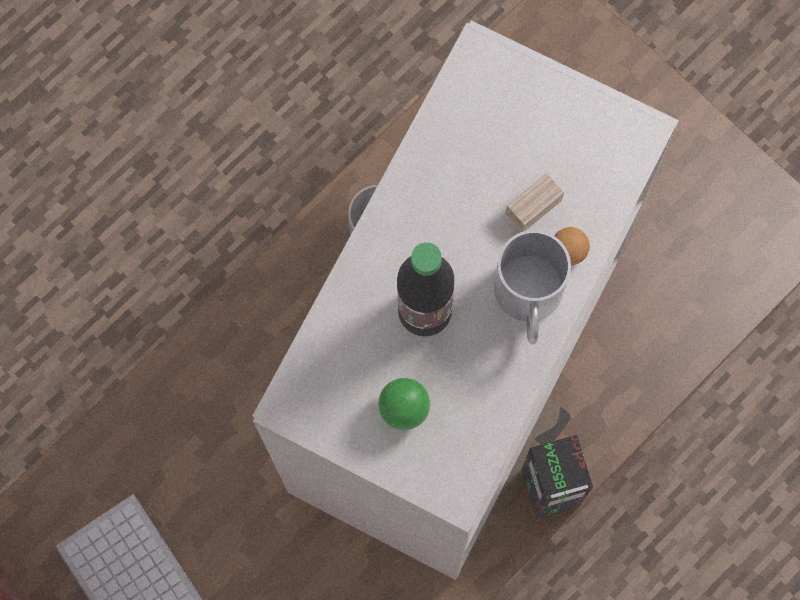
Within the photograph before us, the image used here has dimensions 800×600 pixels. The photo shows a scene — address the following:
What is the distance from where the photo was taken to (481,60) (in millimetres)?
2126

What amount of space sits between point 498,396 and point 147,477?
2.475 feet

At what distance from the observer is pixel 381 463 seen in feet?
6.619

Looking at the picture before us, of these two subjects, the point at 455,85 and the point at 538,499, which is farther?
the point at 538,499

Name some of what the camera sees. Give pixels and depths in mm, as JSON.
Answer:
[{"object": "mug", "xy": [531, 277], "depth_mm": 2061}]

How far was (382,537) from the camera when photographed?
2.527 meters

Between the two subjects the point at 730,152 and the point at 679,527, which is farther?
the point at 679,527

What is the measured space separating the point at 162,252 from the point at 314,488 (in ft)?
3.838

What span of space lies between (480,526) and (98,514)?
53.7 cm

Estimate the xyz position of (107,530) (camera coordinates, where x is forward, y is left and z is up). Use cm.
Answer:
(257.6, 40.8, -32.1)

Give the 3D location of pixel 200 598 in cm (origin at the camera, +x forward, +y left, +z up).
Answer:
(255.7, 27.6, -41.3)

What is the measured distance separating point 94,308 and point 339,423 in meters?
1.482

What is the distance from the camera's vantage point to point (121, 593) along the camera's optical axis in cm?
255.6

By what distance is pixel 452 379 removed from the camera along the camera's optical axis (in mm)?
2039

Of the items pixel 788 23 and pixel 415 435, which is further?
pixel 788 23

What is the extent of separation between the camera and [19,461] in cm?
335.3

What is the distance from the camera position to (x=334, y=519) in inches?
102.16

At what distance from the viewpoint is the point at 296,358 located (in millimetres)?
2045
